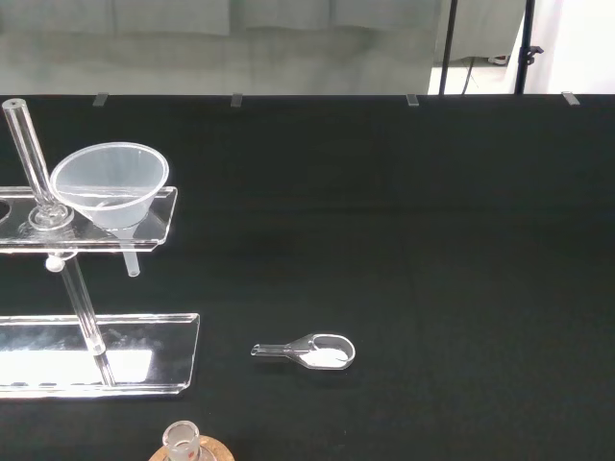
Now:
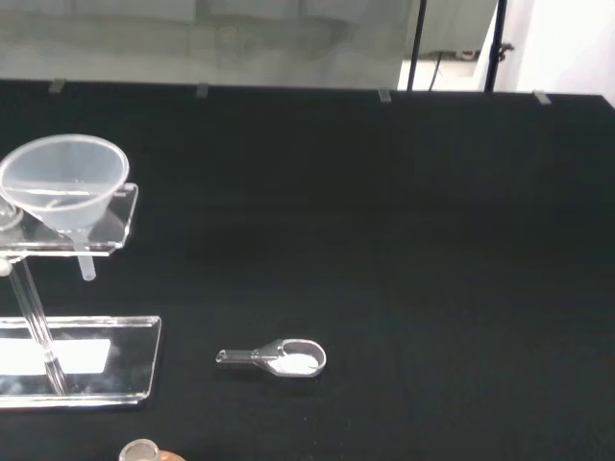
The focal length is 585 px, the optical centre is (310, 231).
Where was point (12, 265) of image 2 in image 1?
[65, 262]
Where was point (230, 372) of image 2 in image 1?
[264, 364]
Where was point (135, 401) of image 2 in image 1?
[177, 392]
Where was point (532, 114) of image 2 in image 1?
[560, 116]
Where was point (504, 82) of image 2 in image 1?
[535, 84]
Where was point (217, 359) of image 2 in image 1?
[252, 353]
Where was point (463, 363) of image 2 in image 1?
[490, 357]
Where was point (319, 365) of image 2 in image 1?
[348, 358]
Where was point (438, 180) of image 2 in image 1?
[466, 181]
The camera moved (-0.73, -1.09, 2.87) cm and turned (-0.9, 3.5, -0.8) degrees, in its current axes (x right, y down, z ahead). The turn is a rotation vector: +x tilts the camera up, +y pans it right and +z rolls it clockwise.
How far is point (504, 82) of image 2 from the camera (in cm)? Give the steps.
Match in image 1: (535, 84)
Lens distortion: small
With the camera's turn undone = (535, 84) rotated by (0.9, -3.5, 0.8) degrees = (498, 80)
Shift in x = 498 - 504 = -6 px, too small to triangulate
Estimated depth ≈ 141.4 cm
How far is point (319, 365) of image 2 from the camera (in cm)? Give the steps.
Match in image 1: (348, 358)
Lens distortion: small
With the camera's turn undone = (348, 358) rotated by (0.9, -3.5, 0.8) degrees = (310, 348)
Shift in y = 348 - 365 = -17 px
Pixels from centre = 348 - 231 = 117 px
Depth = (focal length × move down - pixels from centre × move ahead) / shift = (585 × (-1.09) - 117 × 2.87) / (-17) = (-637.65 - 335.79) / (-17) = -973.44 / (-17) = 57.3 cm
